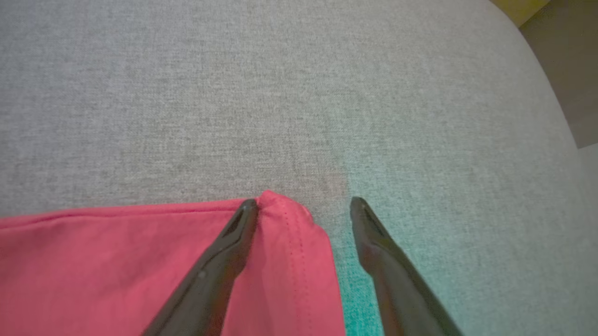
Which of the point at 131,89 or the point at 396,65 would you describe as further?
the point at 396,65

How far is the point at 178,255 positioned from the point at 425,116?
0.149m

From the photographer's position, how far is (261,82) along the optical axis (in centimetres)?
12.3

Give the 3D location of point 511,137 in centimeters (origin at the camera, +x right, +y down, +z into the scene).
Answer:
(14.1, -3.3, 14.8)

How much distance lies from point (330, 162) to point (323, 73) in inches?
2.18

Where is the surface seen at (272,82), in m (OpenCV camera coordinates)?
(-0.015, -0.056, 0.124)

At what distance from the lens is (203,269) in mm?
71

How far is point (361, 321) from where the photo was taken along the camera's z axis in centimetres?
10.0

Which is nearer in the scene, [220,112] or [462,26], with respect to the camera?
[220,112]

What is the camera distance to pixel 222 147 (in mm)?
109

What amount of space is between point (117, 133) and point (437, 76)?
18.6cm

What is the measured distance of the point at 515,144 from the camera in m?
0.147

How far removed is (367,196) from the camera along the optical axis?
0.116m

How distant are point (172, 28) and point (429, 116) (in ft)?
0.515

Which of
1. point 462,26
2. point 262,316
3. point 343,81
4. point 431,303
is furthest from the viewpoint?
point 462,26

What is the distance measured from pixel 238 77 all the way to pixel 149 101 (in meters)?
0.045

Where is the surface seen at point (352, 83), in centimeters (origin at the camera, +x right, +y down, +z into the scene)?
(3.1, -6.0, 13.3)

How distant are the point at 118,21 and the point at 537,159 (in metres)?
0.274

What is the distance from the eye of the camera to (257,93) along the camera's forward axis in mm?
120

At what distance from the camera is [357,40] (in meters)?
0.145

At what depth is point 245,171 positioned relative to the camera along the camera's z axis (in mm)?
108

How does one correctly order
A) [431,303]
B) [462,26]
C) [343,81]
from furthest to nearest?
[462,26], [343,81], [431,303]

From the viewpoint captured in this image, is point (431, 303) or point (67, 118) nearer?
point (431, 303)
